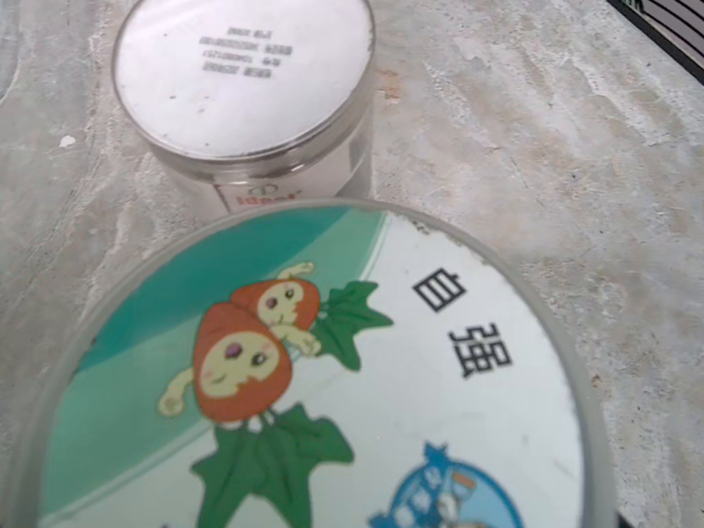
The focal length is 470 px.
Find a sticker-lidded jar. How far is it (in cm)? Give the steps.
Position in the image: (314, 409)
Edge pixels: (35, 411), (599, 411)
Span in pixels = 599 - 35 = 564 px
Physical span ≈ 8.1 cm
Depth = focal length * physical span / span in pixels = 470 * 8.1 / 564 = 6.8 cm
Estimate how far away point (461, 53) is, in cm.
27.6
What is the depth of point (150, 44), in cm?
15.6
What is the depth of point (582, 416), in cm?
6.4
